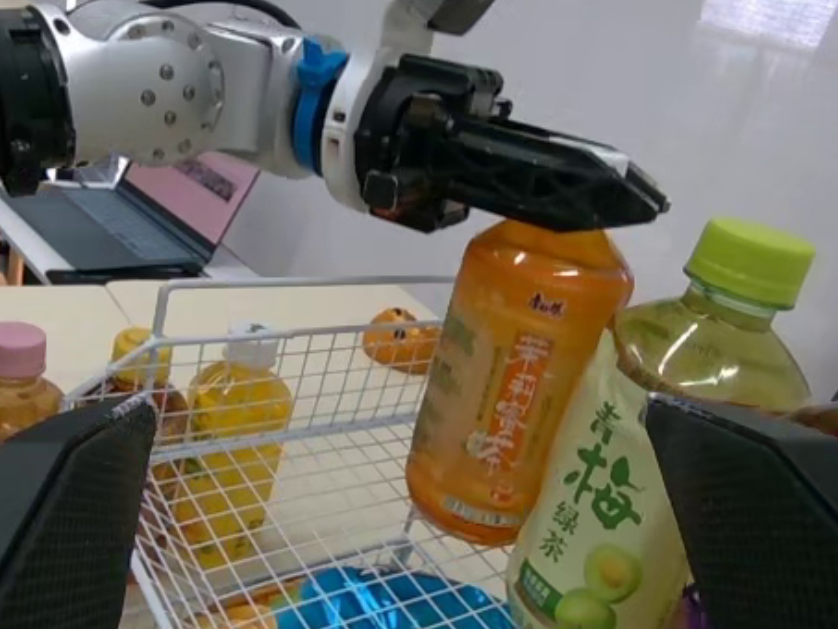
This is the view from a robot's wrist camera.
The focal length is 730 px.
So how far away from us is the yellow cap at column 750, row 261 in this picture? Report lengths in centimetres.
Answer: 20.3 centimetres
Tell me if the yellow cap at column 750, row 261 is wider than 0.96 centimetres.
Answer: yep
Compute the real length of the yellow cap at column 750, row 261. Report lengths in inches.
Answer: 1.2 inches
